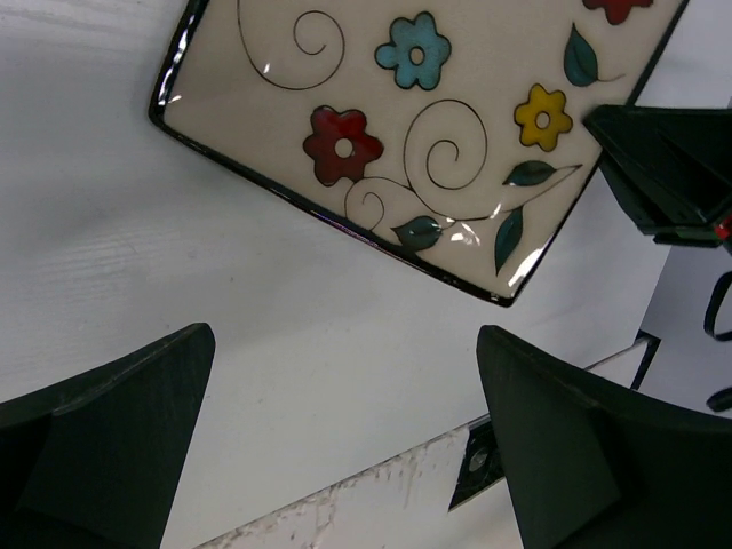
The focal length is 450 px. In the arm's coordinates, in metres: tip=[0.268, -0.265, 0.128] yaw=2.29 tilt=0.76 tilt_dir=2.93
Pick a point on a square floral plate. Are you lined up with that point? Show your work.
Square floral plate: pixel (418, 122)
Where the gripper would land if it went straight down: (225, 240)
Gap right in the picture ≈ 0.083 m
Gap up in the picture ≈ 0.056 m
Picture right, in the arm's axes = (cos(yaw), sin(yaw)) = (cos(2.29), sin(2.29)) = (-0.659, 0.752)
Picture up, in the arm's axes = (-sin(yaw), cos(yaw)) = (-0.752, -0.659)
Move = gap right × picture right + gap up × picture up = 0.083 × (-0.659, 0.752) + 0.056 × (-0.752, -0.659) = (-0.097, 0.026) m
New position = tip + move = (0.268, -0.265) + (-0.097, 0.026) = (0.171, -0.239) m
Length of the move = √((-0.097)² + 0.026²) = 0.100 m
Lined up (within 0.02 m)? 0.100 ≥ 0.02, so no
